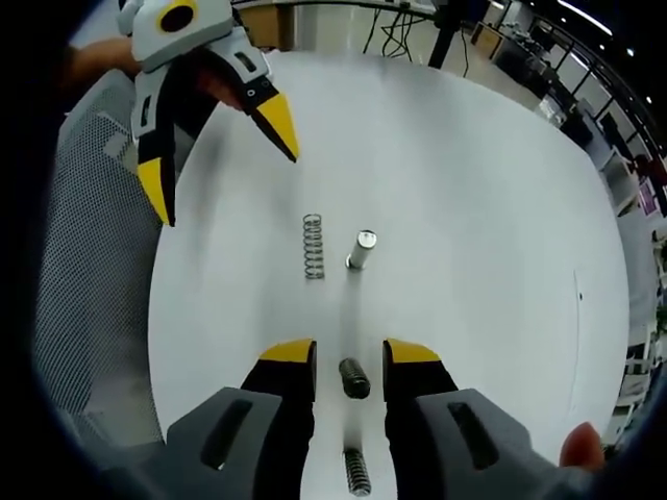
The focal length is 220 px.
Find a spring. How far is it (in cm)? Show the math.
Position in the image: (314, 245)
Endpoints: (311, 213), (315, 278)
Apparent size = √((315 − 311)² + (278 − 213)²) = 65 px
Physical size ≈ 5.7 cm
Distance from the camera = focal length × physical size ÷ apparent size = 220 × 5.7 ÷ 65 = 19.3 cm
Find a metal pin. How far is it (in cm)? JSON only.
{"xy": [367, 239], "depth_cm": 12.7}
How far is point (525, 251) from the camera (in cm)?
20.3
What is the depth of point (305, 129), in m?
0.228
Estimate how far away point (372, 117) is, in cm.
24.5
